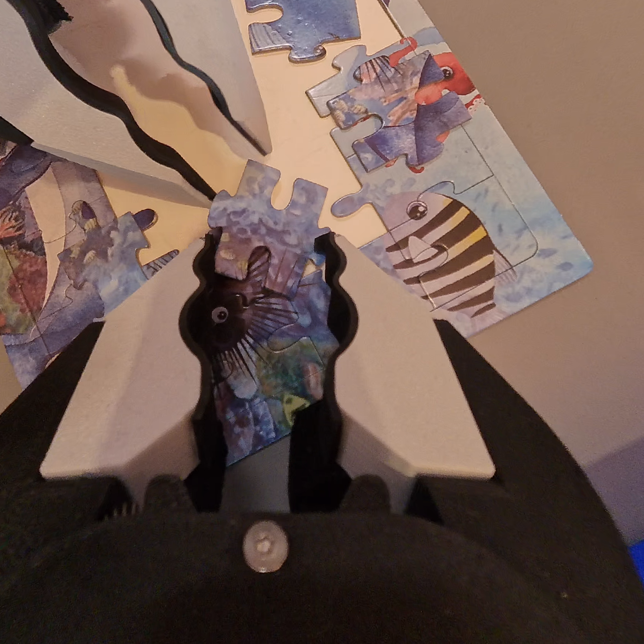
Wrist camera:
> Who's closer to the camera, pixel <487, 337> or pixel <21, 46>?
pixel <21, 46>
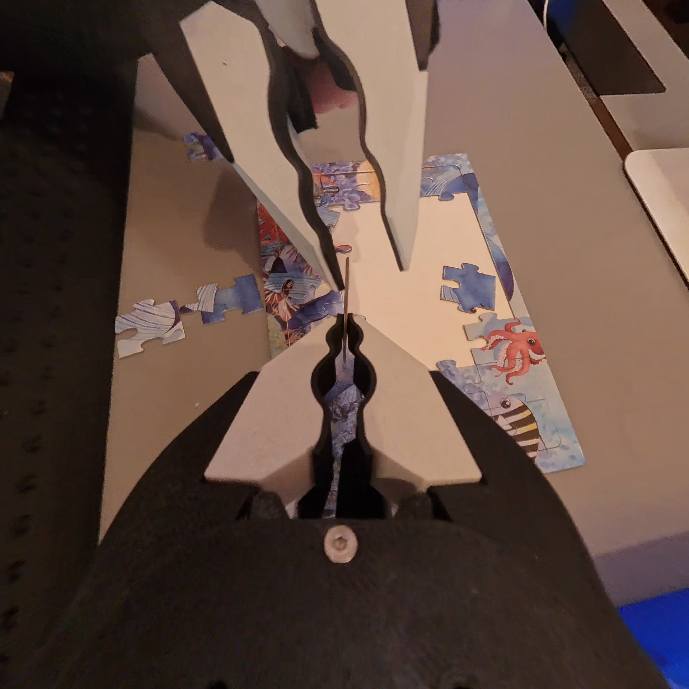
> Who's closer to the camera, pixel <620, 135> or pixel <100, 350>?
pixel <100, 350>
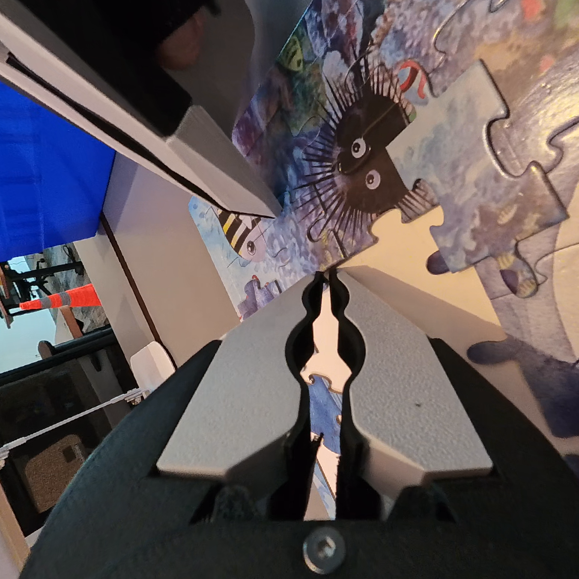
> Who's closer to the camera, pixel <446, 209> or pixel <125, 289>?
pixel <446, 209>
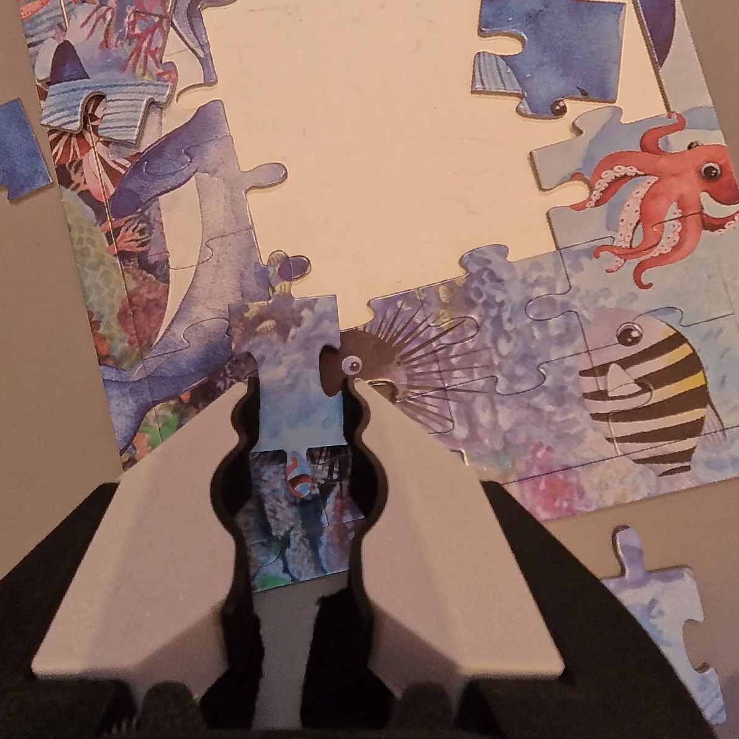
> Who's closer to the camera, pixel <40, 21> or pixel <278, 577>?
pixel <278, 577>
